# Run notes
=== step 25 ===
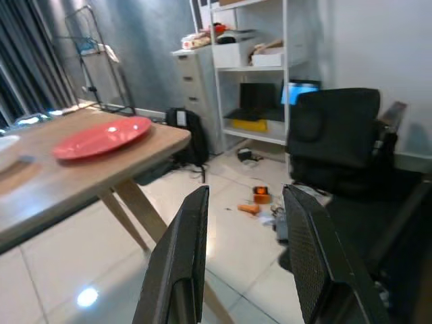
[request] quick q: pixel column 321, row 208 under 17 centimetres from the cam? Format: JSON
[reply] {"result": true}
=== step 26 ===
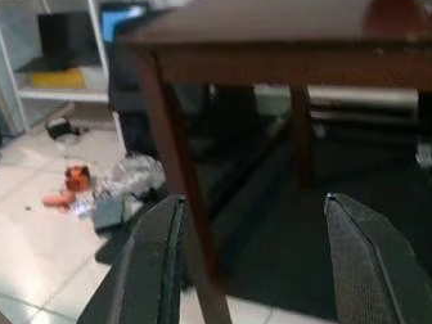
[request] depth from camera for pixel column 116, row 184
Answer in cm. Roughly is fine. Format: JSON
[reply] {"result_cm": 161}
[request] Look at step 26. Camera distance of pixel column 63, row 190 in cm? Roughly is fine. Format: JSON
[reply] {"result_cm": 165}
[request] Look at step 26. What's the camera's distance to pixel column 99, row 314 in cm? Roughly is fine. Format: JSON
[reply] {"result_cm": 8}
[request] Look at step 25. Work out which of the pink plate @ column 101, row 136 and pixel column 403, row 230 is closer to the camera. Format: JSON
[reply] {"result": "pink plate @ column 101, row 136"}
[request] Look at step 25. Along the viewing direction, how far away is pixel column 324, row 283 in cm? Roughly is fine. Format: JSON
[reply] {"result_cm": 7}
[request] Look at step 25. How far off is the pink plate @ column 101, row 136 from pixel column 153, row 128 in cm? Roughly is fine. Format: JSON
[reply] {"result_cm": 12}
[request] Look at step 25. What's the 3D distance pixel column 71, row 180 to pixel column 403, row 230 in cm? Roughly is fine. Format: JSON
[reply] {"result_cm": 96}
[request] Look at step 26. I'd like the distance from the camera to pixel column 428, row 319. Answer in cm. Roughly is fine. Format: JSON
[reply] {"result_cm": 7}
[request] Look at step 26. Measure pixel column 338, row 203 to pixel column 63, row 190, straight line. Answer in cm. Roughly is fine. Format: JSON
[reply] {"result_cm": 163}
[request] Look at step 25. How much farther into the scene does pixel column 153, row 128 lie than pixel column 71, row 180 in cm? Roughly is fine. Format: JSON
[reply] {"result_cm": 15}
